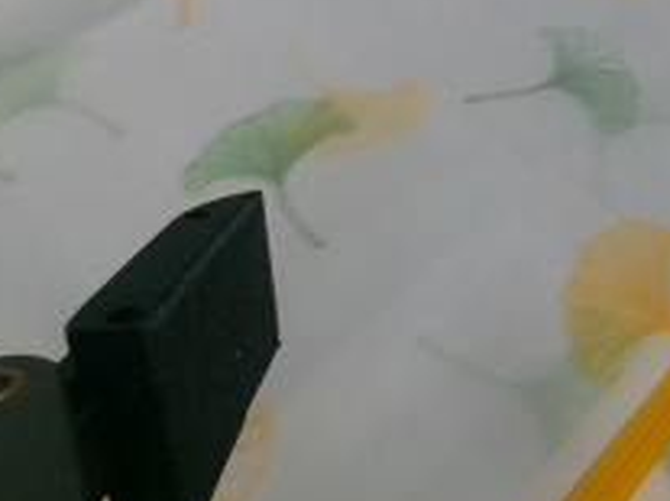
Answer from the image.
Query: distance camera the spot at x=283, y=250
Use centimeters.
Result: 20.5 cm
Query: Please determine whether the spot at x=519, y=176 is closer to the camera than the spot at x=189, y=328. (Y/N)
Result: N
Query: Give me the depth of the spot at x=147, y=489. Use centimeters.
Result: 8.0 cm
